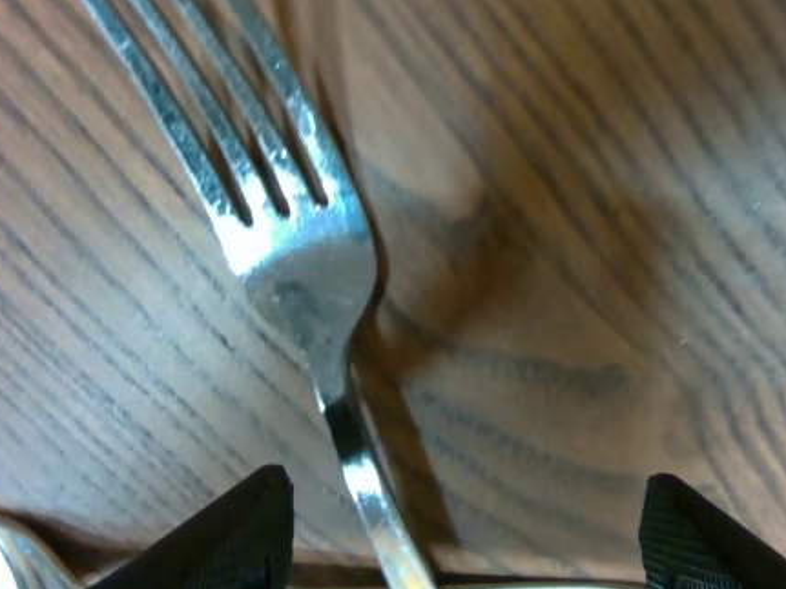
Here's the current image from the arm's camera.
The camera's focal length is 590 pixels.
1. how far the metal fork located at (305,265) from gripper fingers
My estimate: 0.046 m.
